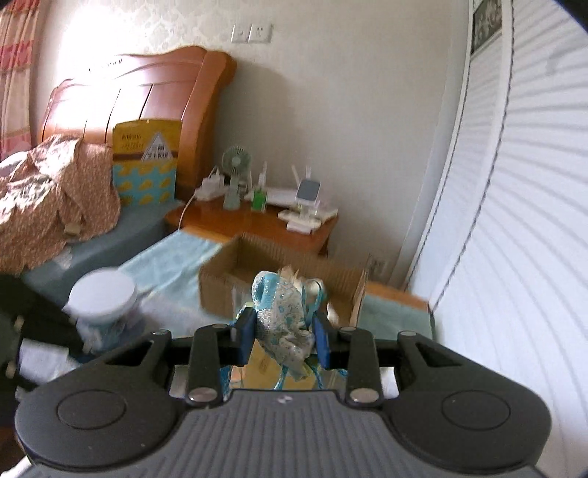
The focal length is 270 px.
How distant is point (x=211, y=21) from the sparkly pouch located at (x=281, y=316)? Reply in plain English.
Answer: From the sparkly pouch located at (x=281, y=316) to point (x=211, y=21) it is 131.6 cm.
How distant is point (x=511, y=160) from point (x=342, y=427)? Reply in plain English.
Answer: From point (x=342, y=427) to point (x=511, y=160) it is 42.2 cm.
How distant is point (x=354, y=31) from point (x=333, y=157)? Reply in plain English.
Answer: From point (x=333, y=157) to point (x=354, y=31) it is 50.8 cm.
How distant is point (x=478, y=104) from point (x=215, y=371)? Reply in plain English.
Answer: From point (x=215, y=371) to point (x=478, y=104) it is 80.2 cm.
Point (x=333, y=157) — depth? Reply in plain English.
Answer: The estimated depth of point (x=333, y=157) from the camera is 95.7 cm.
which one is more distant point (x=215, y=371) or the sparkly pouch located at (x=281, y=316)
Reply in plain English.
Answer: As for point (x=215, y=371) and the sparkly pouch located at (x=281, y=316), the farther away is the sparkly pouch located at (x=281, y=316).
